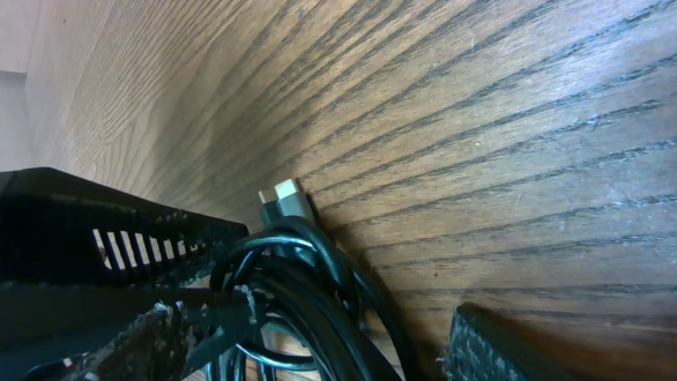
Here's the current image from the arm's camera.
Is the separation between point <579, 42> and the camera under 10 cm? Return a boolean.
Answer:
True
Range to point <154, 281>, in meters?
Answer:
Roughly 0.144 m from the viewpoint.
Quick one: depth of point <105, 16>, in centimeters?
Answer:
Approximately 28.0 cm.
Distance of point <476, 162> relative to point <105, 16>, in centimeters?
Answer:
Roughly 31.3 cm in a straight line.
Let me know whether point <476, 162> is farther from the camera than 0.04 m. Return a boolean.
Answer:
True
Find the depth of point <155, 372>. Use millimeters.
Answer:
75 mm from the camera.
